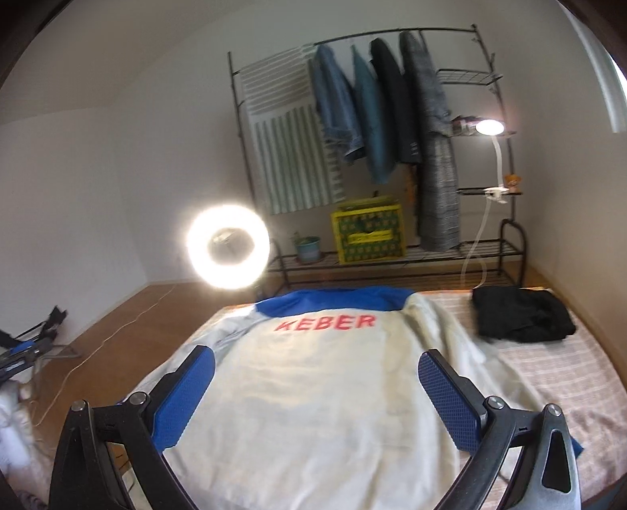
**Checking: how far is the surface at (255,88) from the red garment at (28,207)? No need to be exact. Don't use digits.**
Not in this picture.

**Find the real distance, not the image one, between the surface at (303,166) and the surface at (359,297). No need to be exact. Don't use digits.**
Seventy-seven centimetres.

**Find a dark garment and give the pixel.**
(520,317)

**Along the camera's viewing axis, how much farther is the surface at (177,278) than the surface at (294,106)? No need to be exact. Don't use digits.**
One hundred twenty-five centimetres.

